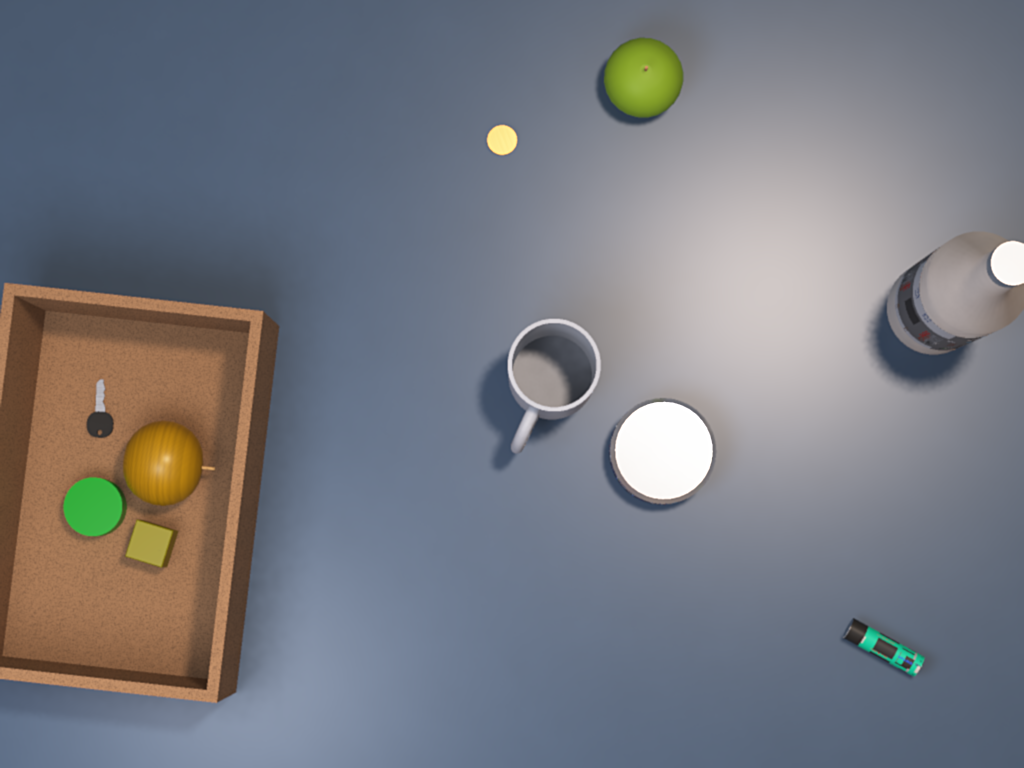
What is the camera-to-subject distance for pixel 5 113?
187.9cm

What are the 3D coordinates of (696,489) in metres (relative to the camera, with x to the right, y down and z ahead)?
(0.148, 0.084, 1.824)

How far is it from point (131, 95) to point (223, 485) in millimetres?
331

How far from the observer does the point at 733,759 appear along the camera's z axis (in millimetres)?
1841

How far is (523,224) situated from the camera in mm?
1872

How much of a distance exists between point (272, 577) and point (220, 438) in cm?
12.1

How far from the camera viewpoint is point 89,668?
181.4 cm

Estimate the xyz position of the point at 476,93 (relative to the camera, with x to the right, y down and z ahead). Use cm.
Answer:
(-2.9, -24.0, 187.9)

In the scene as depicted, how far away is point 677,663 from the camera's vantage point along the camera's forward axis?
184.7 centimetres

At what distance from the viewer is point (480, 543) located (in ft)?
6.081

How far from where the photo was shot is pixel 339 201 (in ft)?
6.146

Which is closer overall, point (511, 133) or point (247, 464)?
point (247, 464)

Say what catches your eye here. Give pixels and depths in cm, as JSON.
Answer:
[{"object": "key", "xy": [100, 415], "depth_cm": 185.5}, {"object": "cap", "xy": [95, 507], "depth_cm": 183.1}]

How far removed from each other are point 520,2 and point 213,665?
1.966 feet

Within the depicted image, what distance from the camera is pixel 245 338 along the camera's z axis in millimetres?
1863

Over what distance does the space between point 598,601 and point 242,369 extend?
346 mm

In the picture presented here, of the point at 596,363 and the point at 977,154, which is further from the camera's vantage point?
the point at 977,154
